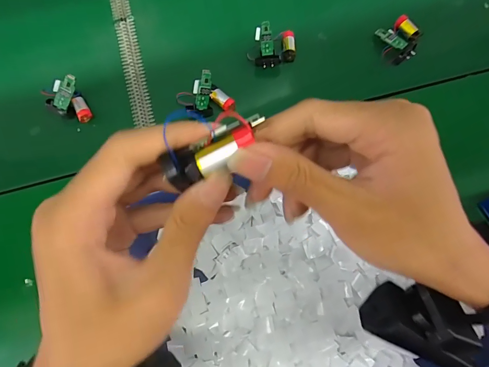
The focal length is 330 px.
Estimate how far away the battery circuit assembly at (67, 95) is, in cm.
38.9
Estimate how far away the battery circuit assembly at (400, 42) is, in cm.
42.5
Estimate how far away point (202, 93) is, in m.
0.37
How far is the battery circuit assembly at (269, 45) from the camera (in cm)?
41.7
